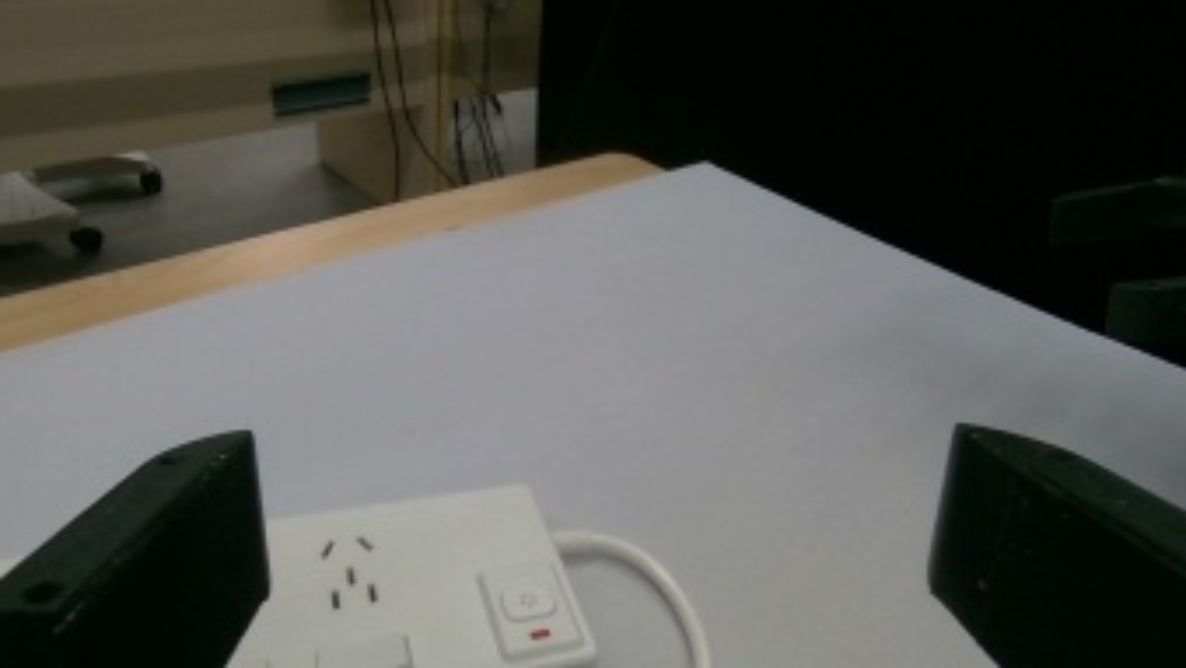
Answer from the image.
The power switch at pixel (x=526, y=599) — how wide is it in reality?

~2.8 cm.

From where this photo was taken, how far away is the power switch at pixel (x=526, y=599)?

~26.6 cm.

